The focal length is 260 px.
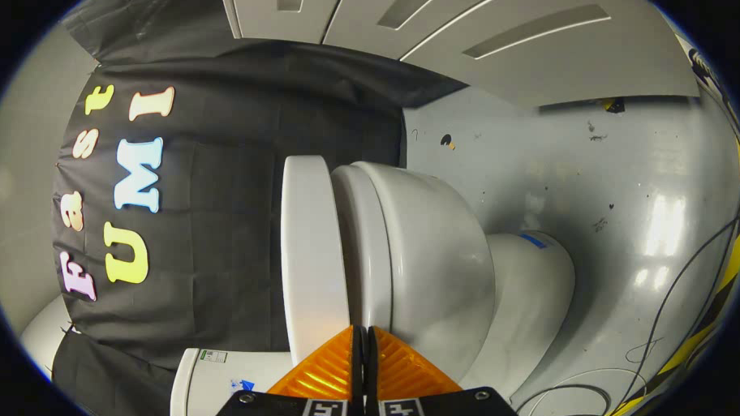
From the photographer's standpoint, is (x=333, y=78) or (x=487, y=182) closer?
(x=487, y=182)

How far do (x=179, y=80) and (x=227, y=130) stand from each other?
0.425 meters

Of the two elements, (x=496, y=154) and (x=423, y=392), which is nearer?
(x=423, y=392)

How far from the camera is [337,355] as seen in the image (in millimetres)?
106

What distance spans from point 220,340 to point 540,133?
4.866ft

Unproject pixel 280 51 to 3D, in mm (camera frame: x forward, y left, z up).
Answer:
(820, 359, 724)

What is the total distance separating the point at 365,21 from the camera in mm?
245

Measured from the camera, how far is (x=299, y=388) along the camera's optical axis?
0.250ft

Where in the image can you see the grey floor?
(597,183)

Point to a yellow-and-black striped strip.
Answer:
[723, 297]

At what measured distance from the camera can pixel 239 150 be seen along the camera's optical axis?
3.400 ft

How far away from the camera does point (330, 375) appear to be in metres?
0.089

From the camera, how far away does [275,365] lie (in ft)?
1.472

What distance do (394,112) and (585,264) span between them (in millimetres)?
1121

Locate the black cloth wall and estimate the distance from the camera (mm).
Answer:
(224, 240), 1004 mm

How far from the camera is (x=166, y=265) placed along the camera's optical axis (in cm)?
88.8

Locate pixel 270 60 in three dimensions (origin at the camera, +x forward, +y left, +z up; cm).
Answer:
(85.9, 41.2, 70.6)

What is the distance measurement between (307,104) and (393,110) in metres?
0.424

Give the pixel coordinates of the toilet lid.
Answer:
(311, 256)

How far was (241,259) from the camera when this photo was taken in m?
1.025

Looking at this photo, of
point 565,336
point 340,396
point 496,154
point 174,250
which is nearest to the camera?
point 340,396

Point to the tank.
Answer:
[224,394]
